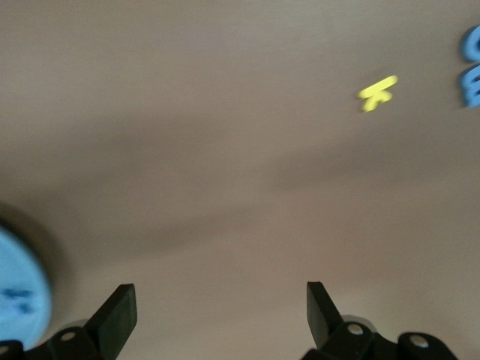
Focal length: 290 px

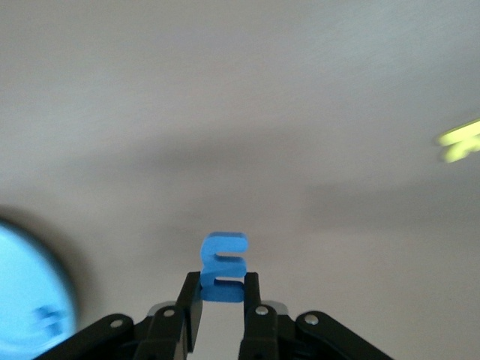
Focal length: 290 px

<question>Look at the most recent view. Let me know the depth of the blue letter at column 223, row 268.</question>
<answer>The blue letter at column 223, row 268 is at a depth of 5.8 inches.</answer>
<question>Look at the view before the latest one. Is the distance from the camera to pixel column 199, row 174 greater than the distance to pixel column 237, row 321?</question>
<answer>No.</answer>
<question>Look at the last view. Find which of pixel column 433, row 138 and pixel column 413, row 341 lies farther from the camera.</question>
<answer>Seen from the camera, of pixel column 433, row 138 and pixel column 413, row 341 the further one is pixel column 413, row 341.</answer>
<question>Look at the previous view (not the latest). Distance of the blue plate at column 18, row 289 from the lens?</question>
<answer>Judging by eye, the blue plate at column 18, row 289 is 12.1 inches from the camera.</answer>
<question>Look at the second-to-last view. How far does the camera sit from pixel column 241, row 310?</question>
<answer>The range from the camera to pixel column 241, row 310 is 14.0 inches.</answer>
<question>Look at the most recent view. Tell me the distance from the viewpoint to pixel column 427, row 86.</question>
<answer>Relative to the camera, pixel column 427, row 86 sits at a depth of 8.2 inches.</answer>
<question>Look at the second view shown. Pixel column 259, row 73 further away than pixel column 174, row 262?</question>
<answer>No.</answer>
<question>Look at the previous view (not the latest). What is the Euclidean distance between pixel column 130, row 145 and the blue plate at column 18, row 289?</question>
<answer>Between pixel column 130, row 145 and the blue plate at column 18, row 289, the distance is 7.9 inches.</answer>
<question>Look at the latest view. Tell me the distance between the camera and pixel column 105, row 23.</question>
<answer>Pixel column 105, row 23 appears at a camera distance of 8.8 inches.</answer>
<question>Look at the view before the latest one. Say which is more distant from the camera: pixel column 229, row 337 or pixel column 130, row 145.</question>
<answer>Between pixel column 229, row 337 and pixel column 130, row 145, the object deeper in the scene is pixel column 229, row 337.</answer>
